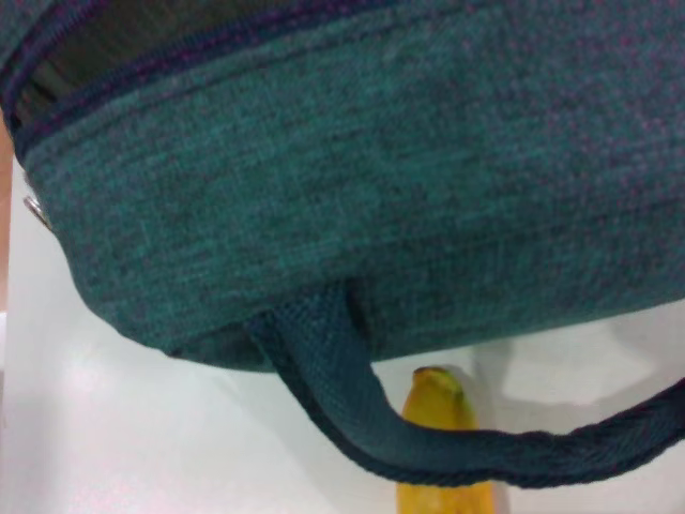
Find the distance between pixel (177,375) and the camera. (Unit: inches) 10.9
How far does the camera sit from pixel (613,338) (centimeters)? 26.4
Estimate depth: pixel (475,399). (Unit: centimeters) 26.4
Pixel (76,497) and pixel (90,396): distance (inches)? 1.6
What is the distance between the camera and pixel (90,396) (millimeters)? 277
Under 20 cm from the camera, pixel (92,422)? no
